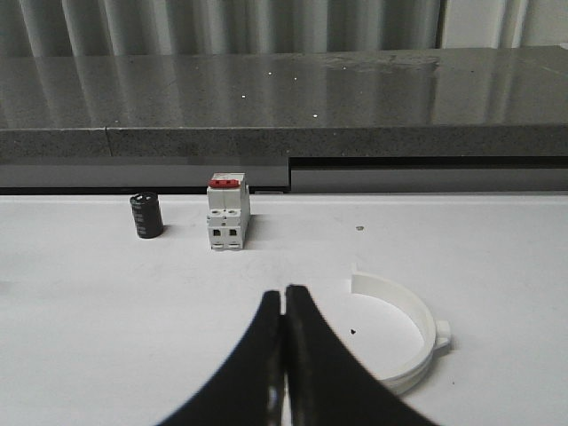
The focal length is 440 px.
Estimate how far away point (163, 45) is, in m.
1.052
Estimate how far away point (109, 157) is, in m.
0.581
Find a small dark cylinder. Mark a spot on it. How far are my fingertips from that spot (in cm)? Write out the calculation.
Where the fingertips would meet: pixel (292, 322), depth ≈ 11.7 cm
Small dark cylinder: pixel (145, 203), depth ≈ 48.2 cm
Forward = object depth - fingertip depth = 48.2 - 11.7 = 36.5 cm
Right of the fingertips ≈ -15.3 cm
Down from the fingertips ≈ -3.1 cm
Distance = √(forward² + right² + down²) = √(36.5² + (-15.3)² + (-3.1)²) = 39.7 cm
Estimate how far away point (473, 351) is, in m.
0.339
